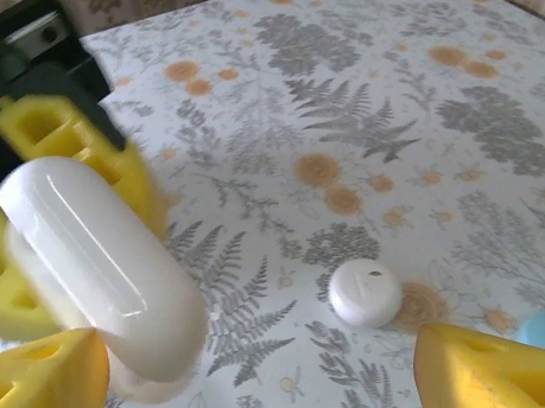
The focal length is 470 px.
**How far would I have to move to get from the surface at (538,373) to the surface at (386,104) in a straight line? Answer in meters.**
0.427 meters

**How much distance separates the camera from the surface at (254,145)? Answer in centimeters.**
44.0 centimeters

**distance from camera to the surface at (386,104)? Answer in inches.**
18.7 inches

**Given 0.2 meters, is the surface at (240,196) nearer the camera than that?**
no

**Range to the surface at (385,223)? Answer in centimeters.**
37.9 centimeters

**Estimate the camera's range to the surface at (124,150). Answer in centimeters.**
13.1 centimeters

